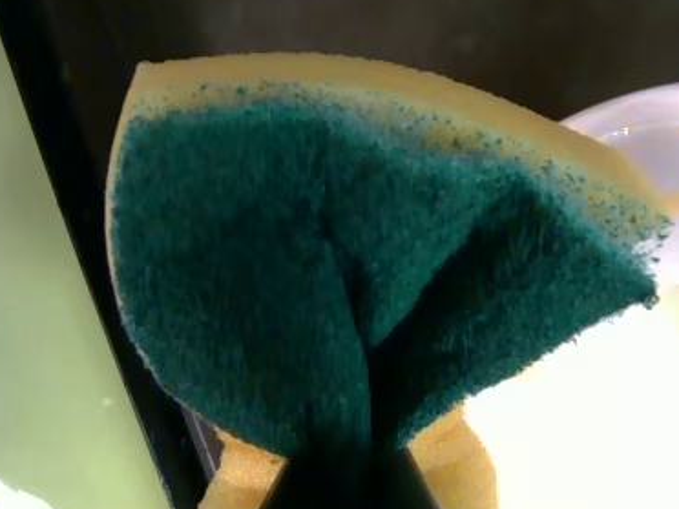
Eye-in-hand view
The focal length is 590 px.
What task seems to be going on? The gripper seems to be holding or picking up a soft, sponge-like item.
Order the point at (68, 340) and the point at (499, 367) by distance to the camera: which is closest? the point at (499, 367)
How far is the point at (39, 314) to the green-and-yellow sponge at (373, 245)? roughly 15.9 cm
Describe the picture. A close-up shows a fuzzy dark green item with a tan-yellow edge, pinched at the bottom, with a pale green surface on the left, a dark area behind and a bright white area on the right.
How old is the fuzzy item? I can't tell its age from a photo.
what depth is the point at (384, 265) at roughly 7.8 cm
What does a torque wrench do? It tightens a bolt or nut to a chosen torque.
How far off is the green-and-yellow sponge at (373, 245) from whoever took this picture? roughly 7.7 cm
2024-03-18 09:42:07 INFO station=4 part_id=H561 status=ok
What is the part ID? H561
